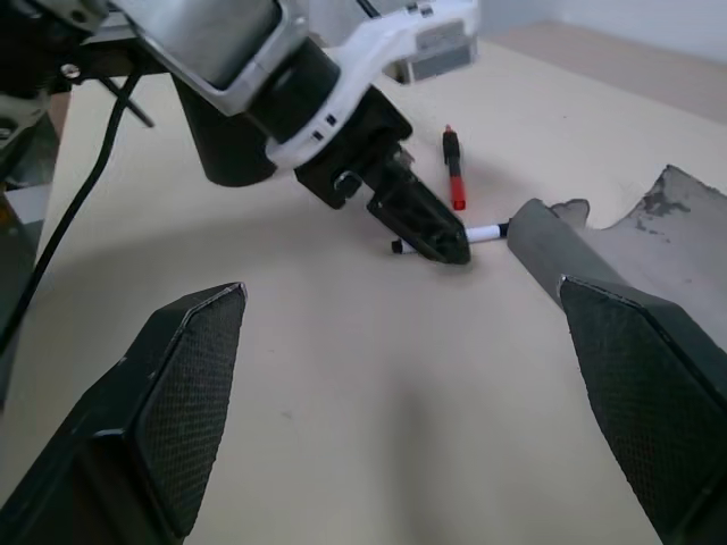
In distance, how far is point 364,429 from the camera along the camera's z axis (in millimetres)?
193

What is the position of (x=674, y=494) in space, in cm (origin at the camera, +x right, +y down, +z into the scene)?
(4.6, 3.3, 6.4)

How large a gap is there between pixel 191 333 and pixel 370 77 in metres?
0.18

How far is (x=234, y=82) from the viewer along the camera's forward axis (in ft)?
0.65

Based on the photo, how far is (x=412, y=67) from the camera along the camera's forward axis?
0.755ft

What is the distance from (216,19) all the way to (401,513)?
8.20 inches

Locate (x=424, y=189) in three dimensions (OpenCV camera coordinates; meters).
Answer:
(0.037, -0.046, 0.251)

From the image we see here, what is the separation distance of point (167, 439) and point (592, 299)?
8.0 cm

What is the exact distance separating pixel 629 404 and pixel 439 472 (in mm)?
118

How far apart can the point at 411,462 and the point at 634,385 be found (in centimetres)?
12.5

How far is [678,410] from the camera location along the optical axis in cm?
6.4

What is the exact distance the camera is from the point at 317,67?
8.15 inches

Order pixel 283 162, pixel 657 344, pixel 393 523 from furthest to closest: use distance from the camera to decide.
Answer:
1. pixel 283 162
2. pixel 393 523
3. pixel 657 344

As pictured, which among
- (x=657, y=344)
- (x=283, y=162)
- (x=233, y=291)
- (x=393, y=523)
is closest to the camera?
(x=657, y=344)

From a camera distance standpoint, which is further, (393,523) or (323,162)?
(323,162)

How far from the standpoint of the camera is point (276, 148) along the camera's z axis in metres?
0.23

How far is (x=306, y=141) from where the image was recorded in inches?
8.52

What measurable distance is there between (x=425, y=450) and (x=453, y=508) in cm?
2.5

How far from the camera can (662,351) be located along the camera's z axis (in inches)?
2.64

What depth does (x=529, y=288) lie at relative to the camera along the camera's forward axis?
258 mm

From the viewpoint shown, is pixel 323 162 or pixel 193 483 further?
pixel 323 162

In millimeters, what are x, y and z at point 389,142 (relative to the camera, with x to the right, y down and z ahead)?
(17, -69, 237)

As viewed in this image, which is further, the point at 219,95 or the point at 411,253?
the point at 411,253
